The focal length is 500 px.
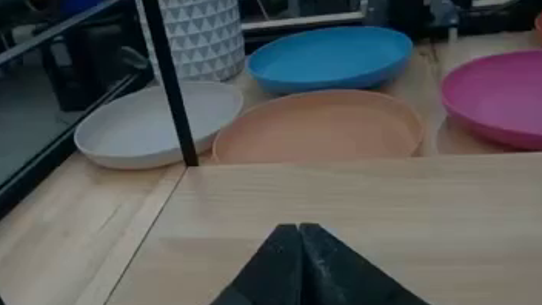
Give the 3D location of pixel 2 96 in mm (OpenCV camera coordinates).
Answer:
(-1965, -409, 3595)

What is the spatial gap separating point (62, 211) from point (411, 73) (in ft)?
1.377

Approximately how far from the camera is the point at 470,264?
25.3 cm

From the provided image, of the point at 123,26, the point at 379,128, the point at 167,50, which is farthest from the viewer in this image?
the point at 123,26

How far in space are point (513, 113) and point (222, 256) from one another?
0.335 m

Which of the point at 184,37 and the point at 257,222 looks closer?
the point at 257,222

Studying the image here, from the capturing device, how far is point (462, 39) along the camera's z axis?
0.685 m

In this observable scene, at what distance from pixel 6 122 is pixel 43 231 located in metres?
3.067

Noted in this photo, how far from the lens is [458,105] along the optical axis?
1.594ft

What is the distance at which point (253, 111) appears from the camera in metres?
0.527

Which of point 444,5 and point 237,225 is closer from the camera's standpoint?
point 237,225

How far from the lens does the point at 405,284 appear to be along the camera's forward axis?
0.246 m

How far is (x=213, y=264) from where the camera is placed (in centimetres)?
27.9

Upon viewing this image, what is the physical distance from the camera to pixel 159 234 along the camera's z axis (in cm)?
31.0

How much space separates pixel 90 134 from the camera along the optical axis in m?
0.557

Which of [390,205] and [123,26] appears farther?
[123,26]

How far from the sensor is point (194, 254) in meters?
0.288

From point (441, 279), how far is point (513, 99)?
0.315 meters

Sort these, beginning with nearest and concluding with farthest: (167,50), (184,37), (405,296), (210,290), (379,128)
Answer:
(405,296) → (210,290) → (167,50) → (379,128) → (184,37)

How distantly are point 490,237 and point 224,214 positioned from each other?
0.158 meters

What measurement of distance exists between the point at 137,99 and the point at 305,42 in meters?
0.236

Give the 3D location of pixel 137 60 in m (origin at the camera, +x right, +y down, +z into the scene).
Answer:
(-0.193, -0.132, 0.720)

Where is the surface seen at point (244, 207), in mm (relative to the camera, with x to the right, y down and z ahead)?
(-18, 36, 326)
